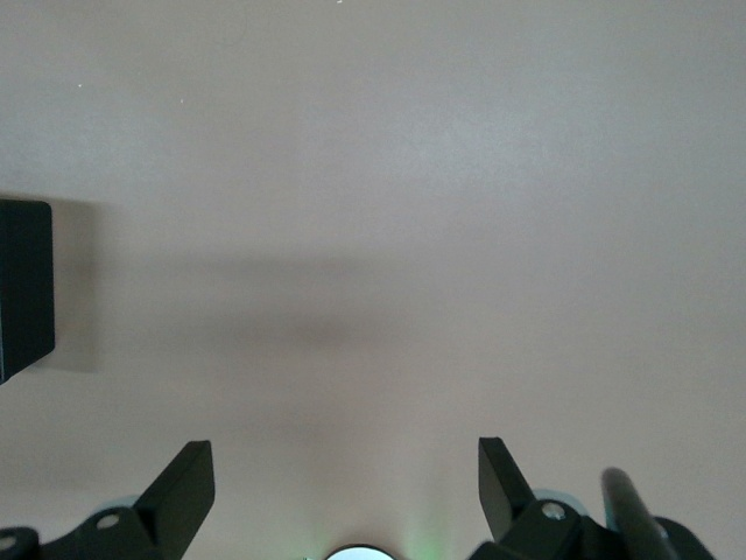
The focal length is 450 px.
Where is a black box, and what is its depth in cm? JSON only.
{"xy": [27, 268], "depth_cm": 58.3}
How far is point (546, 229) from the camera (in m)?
0.602
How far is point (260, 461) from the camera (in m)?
0.684
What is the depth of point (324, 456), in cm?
67.7
